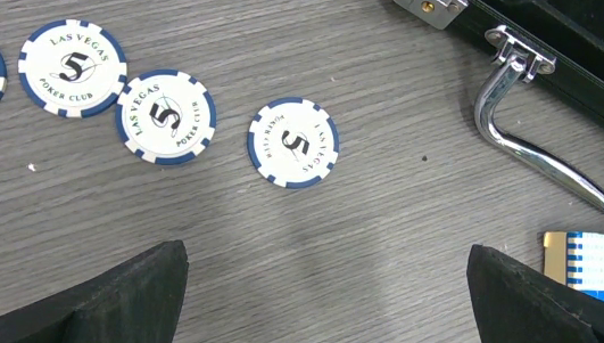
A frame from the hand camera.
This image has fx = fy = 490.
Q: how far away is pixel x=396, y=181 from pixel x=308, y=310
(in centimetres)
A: 7 cm
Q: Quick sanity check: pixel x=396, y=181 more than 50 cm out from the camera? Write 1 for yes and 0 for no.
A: 0
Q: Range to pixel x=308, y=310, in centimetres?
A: 21 cm
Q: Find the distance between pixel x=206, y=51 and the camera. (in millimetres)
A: 218 mm
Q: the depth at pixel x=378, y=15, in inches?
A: 9 in
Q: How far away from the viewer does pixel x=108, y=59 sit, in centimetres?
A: 21 cm
